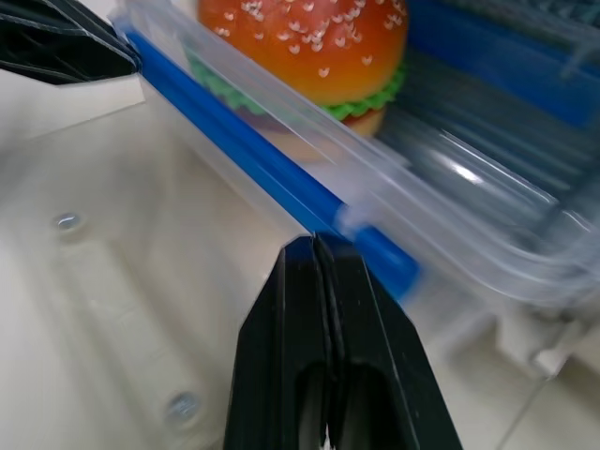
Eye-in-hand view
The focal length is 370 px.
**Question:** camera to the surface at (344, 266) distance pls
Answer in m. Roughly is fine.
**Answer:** It's roughly 0.07 m from the lens.

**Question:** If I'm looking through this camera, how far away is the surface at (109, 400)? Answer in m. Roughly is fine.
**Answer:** Maybe 0.14 m.

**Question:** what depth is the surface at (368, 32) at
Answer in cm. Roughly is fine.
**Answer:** I'd estimate 16 cm.

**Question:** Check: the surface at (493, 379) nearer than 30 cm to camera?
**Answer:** Yes.

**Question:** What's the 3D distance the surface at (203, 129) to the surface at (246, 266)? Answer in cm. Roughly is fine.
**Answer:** Roughly 8 cm.

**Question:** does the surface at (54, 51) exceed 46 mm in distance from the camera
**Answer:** Yes.

